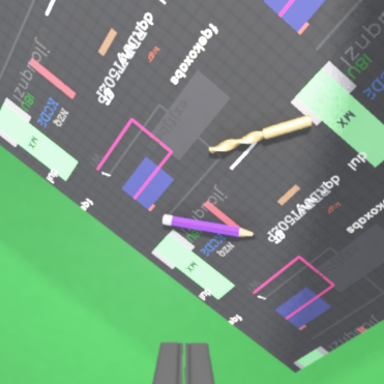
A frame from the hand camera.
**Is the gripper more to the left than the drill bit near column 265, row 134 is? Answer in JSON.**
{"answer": true}

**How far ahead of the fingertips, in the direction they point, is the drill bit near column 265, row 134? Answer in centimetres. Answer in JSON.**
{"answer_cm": 22.6}

